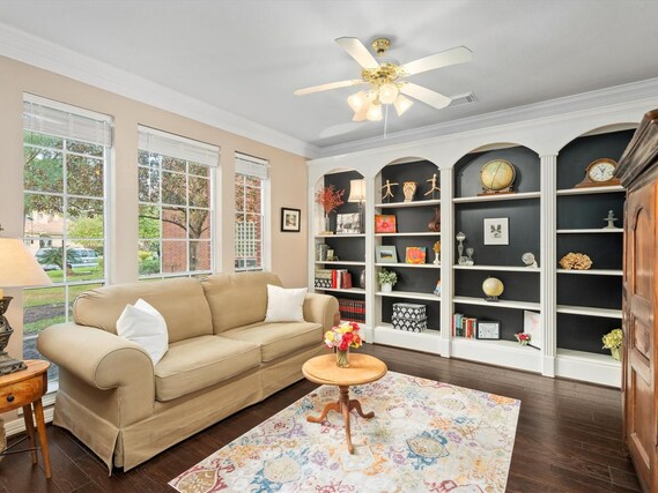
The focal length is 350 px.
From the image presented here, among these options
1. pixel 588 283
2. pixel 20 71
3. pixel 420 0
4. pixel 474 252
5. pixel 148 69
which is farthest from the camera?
pixel 474 252

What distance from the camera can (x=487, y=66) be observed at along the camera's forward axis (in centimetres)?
286

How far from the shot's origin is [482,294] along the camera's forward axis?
4084 mm

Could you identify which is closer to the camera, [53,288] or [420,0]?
[420,0]

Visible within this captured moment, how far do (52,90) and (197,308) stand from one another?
202 cm

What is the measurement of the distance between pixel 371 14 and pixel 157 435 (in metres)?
2.95

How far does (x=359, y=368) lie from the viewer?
2430 millimetres

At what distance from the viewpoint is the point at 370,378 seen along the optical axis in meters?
2.28

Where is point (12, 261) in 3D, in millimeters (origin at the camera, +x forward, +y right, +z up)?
(1914, -1751, -83)

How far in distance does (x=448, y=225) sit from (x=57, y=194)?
3.71 m

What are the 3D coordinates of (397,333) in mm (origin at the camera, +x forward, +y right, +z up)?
(4355, 858, -1091)

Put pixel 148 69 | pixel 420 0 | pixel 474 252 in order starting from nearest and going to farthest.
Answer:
1. pixel 420 0
2. pixel 148 69
3. pixel 474 252

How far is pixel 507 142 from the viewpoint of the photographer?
3.65 meters

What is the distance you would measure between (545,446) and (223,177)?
12.2ft

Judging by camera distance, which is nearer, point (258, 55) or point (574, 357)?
point (258, 55)

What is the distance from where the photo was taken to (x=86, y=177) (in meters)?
2.89

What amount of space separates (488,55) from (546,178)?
1414mm

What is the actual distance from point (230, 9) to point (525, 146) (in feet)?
9.84

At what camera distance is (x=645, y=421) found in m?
1.62

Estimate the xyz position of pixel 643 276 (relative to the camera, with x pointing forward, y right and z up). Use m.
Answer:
(1.65, 1.50, -0.14)

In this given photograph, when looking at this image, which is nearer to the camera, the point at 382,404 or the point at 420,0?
the point at 420,0

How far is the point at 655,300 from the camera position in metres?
1.41

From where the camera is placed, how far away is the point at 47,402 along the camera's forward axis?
259 centimetres
